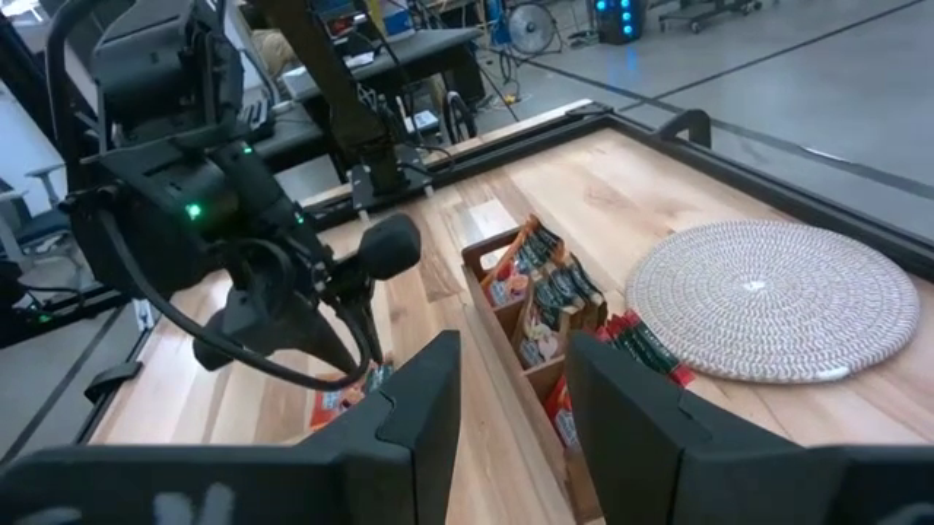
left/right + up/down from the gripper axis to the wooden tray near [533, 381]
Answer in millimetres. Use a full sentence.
The sideways and vertical offset from the gripper's axis to the wooden tray near [533, 381] is 33 millimetres to the right and 128 millimetres down.
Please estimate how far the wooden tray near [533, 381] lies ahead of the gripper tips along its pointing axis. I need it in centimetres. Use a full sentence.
Ignoring sideways offset, the wooden tray near [533, 381] is ahead of the fingertips along the gripper's pointing direction by 17.3 centimetres.
